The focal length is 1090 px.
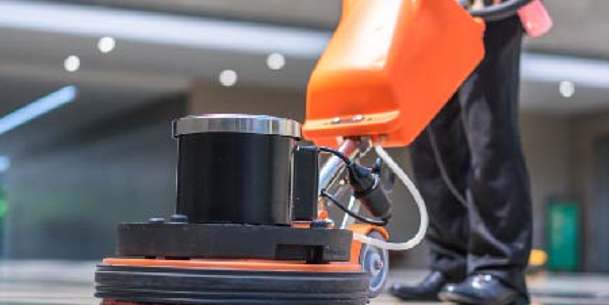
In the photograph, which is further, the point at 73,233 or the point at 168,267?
the point at 73,233

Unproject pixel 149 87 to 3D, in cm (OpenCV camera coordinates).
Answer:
(-167, -70, 1172)

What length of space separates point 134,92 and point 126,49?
1.85m

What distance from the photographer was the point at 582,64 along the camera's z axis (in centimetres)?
1138

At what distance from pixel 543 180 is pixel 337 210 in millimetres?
13244

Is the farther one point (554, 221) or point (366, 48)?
point (554, 221)

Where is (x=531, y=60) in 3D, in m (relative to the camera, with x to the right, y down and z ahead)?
(2.30, -0.93, 11.00)

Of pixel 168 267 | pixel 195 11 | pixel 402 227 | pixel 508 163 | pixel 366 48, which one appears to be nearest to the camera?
pixel 168 267

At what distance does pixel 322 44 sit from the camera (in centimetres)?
1019

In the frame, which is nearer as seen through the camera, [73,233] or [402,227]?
[402,227]

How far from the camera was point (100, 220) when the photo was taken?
1322 centimetres

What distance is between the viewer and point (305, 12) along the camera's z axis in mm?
9777

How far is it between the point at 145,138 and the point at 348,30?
11.2m

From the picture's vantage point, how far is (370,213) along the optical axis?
5.53 ft

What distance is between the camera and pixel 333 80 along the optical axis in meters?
1.63

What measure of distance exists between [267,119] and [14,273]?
3.79m

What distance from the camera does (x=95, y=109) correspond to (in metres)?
12.4

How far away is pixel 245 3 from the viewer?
9.51 m

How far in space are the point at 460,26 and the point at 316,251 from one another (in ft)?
1.84

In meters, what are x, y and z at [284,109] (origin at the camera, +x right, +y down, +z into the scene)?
(-0.23, -0.50, 12.60)

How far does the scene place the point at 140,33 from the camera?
30.7 feet

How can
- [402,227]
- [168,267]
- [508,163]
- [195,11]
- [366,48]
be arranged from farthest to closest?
[195,11]
[402,227]
[508,163]
[366,48]
[168,267]

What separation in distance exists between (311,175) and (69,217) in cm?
1191
